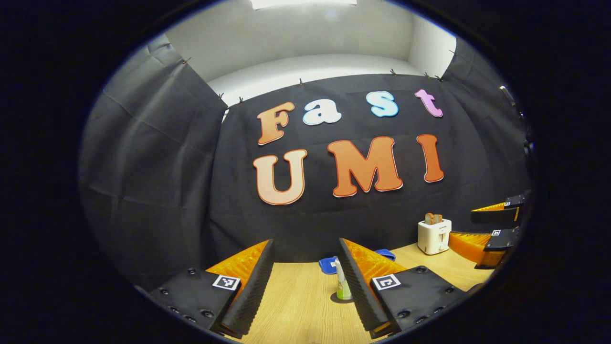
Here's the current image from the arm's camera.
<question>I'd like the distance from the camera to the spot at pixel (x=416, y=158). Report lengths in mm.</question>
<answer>634 millimetres.</answer>
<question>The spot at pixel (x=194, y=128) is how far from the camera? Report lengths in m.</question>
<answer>0.779 metres.</answer>
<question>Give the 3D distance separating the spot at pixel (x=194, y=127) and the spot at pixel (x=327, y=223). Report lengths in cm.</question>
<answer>104.9 centimetres.</answer>
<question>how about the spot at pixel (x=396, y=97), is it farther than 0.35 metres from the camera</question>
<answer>Yes.</answer>
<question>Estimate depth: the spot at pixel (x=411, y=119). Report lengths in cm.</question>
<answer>69.6 centimetres.</answer>
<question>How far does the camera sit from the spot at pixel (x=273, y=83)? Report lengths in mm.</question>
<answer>1298 millimetres.</answer>
